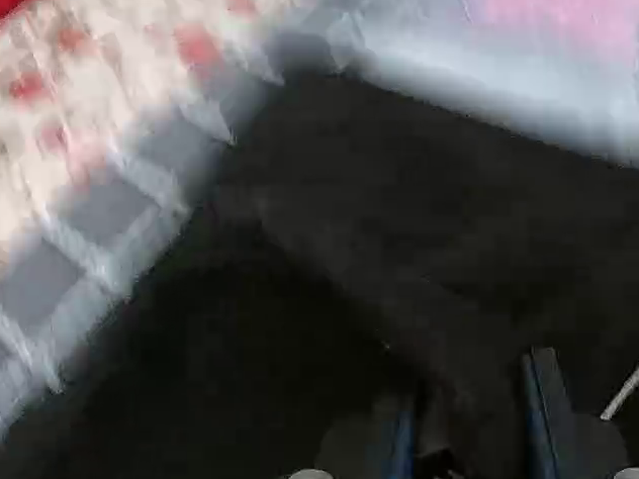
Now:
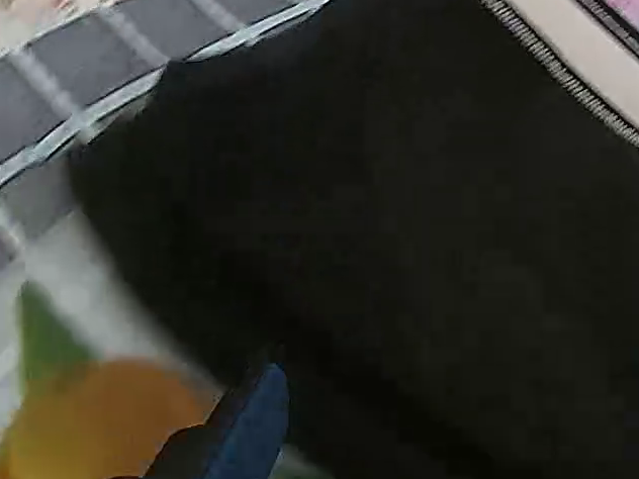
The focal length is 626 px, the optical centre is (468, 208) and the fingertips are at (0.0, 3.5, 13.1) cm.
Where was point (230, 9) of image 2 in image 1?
[97, 239]
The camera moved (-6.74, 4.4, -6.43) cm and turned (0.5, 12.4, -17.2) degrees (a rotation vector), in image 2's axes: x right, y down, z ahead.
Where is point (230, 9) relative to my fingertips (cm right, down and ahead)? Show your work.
Match in image 1: (97, 239)
Lens distortion: too large to triangulate
Depth ≈ 21.6 cm
Right of the camera ≈ -9.0 cm
Down from the camera ≈ -7.5 cm
Offset = (right, down, depth) - fingertips = (-9.0, -7.5, 21.6) - (0.0, 3.5, 13.1) = (-9.0, -11.0, 8.5) cm
Would the fingertips close on that exact spot? no
